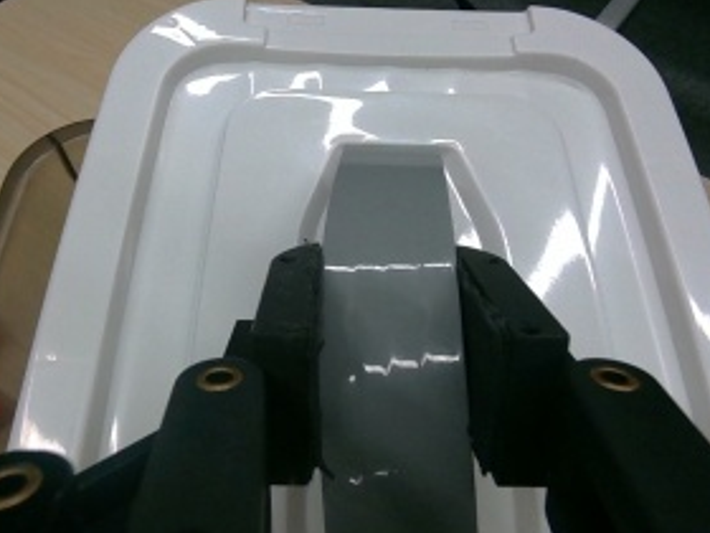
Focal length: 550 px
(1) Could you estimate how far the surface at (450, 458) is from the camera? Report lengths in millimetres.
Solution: 86 mm
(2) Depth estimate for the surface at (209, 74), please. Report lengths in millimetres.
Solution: 182 mm
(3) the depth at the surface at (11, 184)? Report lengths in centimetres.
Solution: 21.4 cm
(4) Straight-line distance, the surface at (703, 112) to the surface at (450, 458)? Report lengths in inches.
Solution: 67.0 in
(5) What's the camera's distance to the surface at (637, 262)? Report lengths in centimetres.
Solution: 16.1 cm
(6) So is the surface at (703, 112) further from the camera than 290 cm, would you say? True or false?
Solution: false
